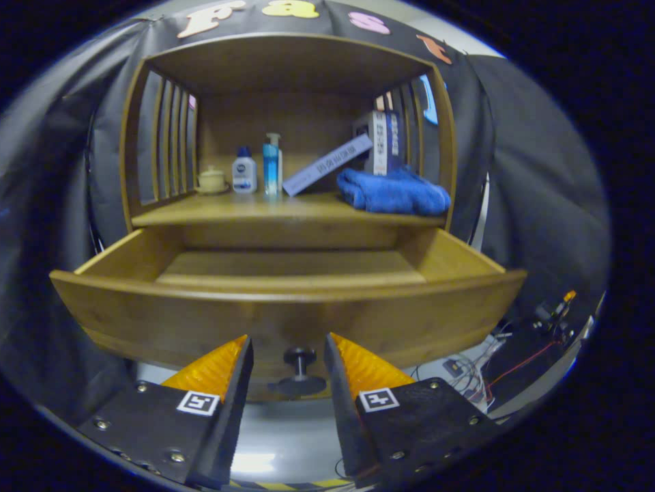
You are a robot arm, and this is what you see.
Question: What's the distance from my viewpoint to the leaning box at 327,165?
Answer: 0.46 m

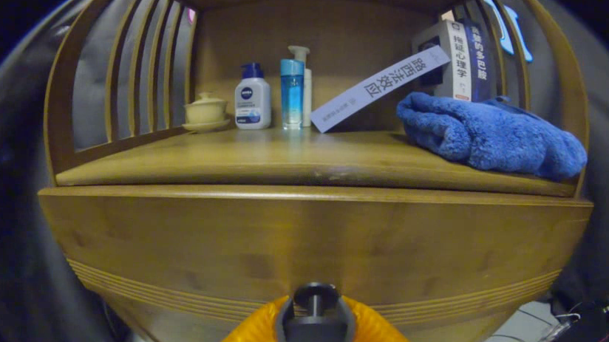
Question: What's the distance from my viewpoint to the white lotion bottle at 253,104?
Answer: 0.38 m

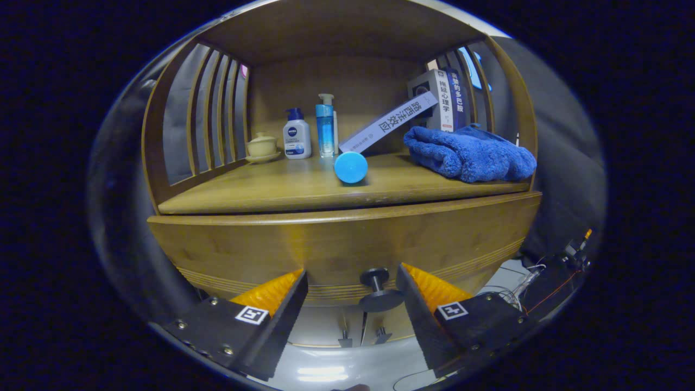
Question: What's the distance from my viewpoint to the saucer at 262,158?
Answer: 0.35 m

